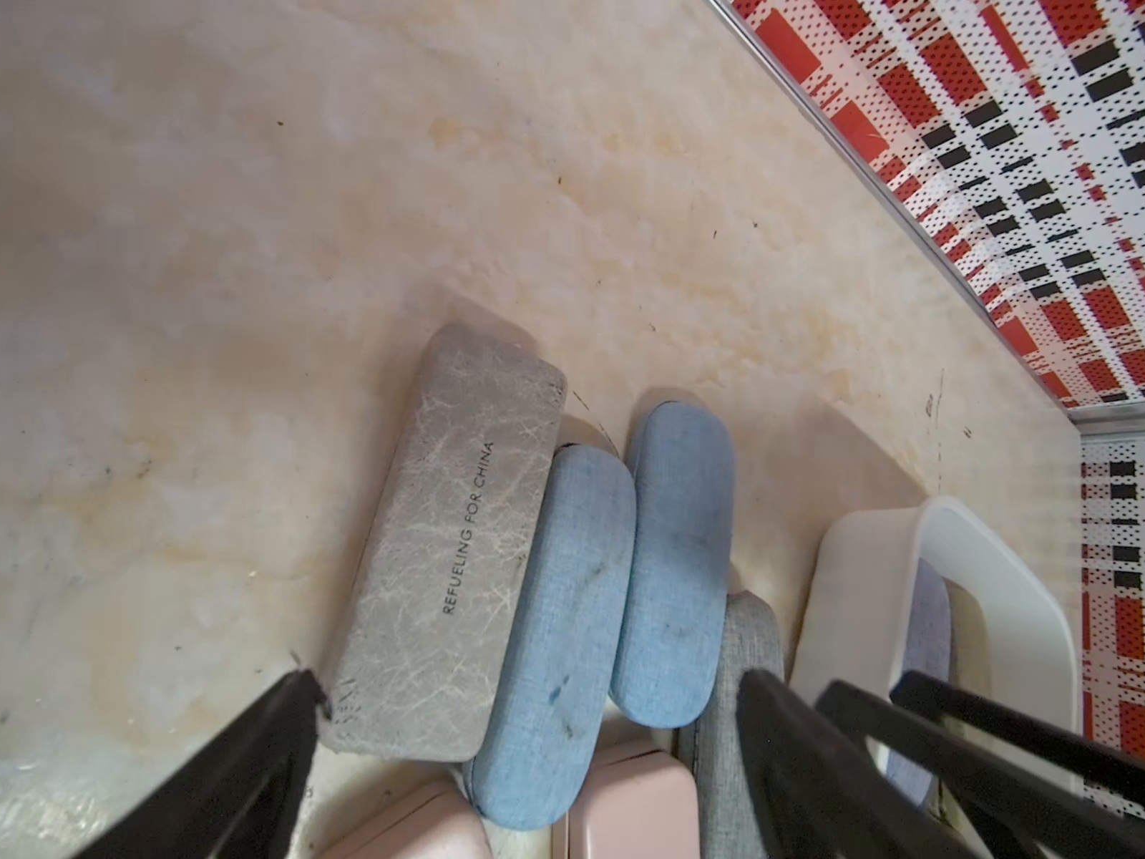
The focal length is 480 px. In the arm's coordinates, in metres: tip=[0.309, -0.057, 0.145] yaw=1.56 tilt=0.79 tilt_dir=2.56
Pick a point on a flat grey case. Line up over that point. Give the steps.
Flat grey case: at (446, 566)
Going straight down, the gripper lands at: (395, 613)
Error right in the picture ≈ 0.019 m
Error up in the picture ≈ 0.015 m
Picture right, in the arm's axes = (cos(yaw), sin(yaw)) = (cos(1.56), sin(1.56)) = (0.011, 1.000)
Picture up, in the arm's axes = (-sin(yaw), cos(yaw)) = (-1.000, 0.011)
Move = error right × picture right + error up × picture up = 0.019 × (0.011, 1.000) + 0.015 × (-1.000, 0.011) = (-0.015, 0.019) m
Target = tip + move = (0.309, -0.057) + (-0.015, 0.019) = (0.294, -0.038) m
Length of the move = √((-0.015)² + 0.019²) = 0.024 m
Lined up to begin with (within 0.02 m)? 0.024 ≥ 0.02, so no
